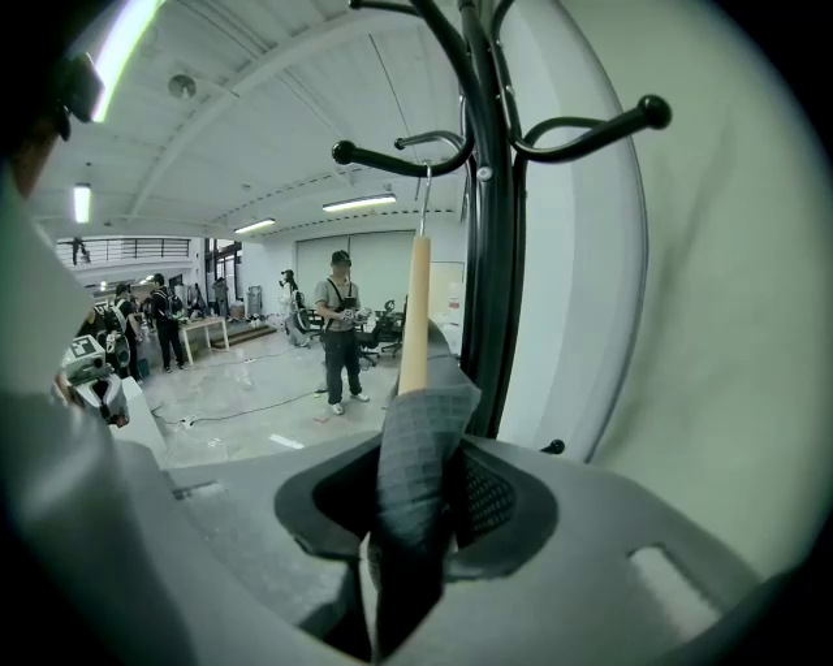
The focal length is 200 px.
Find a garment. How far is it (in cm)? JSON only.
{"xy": [340, 344], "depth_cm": 173.7}
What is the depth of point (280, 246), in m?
4.297
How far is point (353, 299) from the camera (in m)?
1.732
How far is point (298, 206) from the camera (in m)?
3.081
